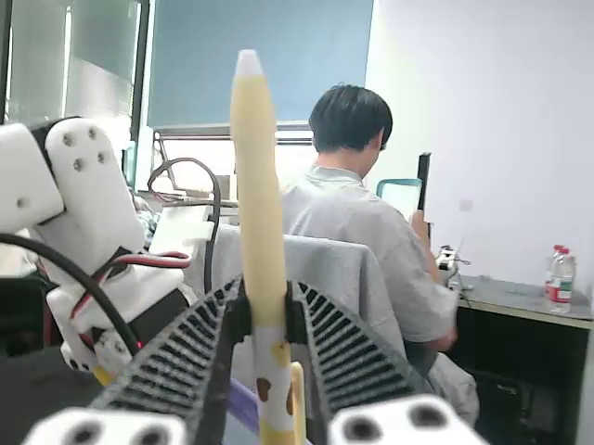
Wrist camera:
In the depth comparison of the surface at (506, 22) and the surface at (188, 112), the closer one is the surface at (506, 22).
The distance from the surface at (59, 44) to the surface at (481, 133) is 2.51 meters.
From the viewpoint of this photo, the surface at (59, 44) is 2.59 meters away.
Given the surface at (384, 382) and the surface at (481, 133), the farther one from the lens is the surface at (481, 133).
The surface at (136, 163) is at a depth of 2.88 meters.
